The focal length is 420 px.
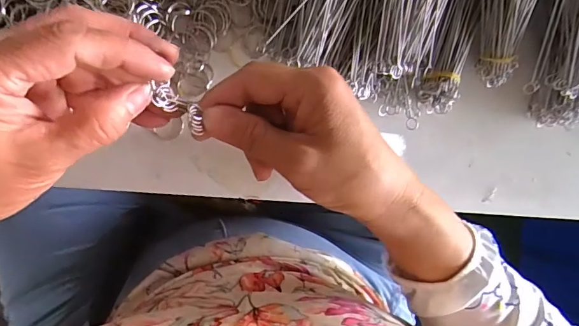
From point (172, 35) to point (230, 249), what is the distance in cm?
18.2

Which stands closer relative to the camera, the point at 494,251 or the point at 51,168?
the point at 51,168

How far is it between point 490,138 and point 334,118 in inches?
9.89

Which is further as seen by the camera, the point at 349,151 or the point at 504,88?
the point at 504,88

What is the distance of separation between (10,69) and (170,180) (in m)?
0.198

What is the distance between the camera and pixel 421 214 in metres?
0.224

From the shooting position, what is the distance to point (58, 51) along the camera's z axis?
16.9cm

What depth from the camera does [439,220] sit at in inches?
9.13

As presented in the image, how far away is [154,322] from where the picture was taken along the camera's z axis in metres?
0.238

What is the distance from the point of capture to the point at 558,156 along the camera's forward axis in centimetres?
40.5

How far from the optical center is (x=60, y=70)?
17.4 centimetres

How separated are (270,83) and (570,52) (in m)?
0.284

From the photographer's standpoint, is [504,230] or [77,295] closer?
[77,295]

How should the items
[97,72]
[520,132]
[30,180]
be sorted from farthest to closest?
[520,132] → [97,72] → [30,180]

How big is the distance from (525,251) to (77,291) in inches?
39.30

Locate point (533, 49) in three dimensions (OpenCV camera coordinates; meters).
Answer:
(0.209, -0.097, 0.360)

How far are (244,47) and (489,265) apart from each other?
0.249 m

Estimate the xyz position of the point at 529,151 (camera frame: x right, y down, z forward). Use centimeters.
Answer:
(23.0, -1.1, 40.2)

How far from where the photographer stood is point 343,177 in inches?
8.29

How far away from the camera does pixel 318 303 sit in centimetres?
24.5

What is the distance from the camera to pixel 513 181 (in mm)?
403

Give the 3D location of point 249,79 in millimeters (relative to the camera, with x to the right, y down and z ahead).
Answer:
(-21, -43, 219)

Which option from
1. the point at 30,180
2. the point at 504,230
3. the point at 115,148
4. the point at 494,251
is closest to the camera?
the point at 30,180
